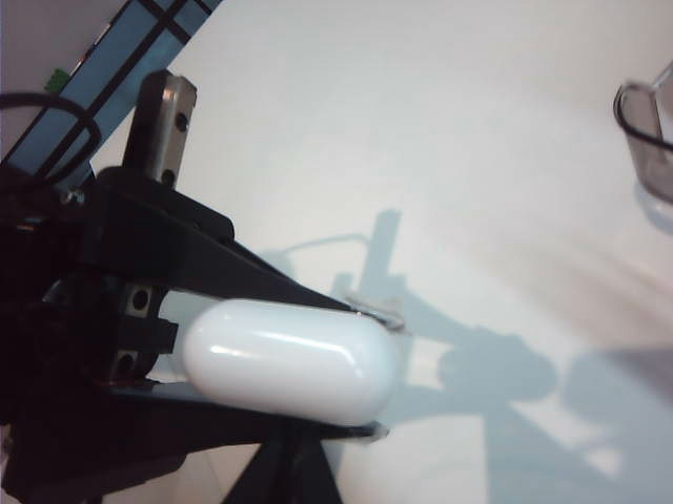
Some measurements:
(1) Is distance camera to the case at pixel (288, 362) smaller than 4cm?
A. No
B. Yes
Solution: A.
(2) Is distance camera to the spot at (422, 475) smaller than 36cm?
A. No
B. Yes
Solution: B.
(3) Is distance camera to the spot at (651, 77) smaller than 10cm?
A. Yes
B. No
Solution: B.
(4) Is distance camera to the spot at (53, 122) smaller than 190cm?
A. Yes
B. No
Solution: B.
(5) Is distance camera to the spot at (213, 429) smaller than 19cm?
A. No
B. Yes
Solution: B.
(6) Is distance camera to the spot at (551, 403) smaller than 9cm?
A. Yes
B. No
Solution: B.
